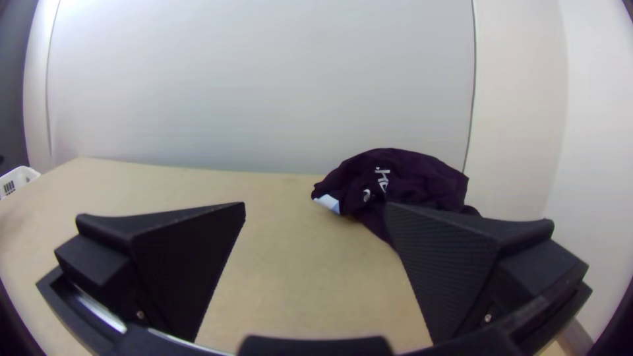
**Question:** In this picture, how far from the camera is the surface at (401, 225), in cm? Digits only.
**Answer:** 8.8

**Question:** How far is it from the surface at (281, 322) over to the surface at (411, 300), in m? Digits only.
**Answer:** 0.143

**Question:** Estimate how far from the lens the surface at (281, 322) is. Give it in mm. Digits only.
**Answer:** 173

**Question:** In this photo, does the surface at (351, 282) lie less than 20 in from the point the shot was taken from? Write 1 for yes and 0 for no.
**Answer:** 1

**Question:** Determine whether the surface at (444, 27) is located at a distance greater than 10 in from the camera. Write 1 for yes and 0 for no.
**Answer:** 1

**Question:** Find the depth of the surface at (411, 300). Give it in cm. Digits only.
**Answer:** 19.8

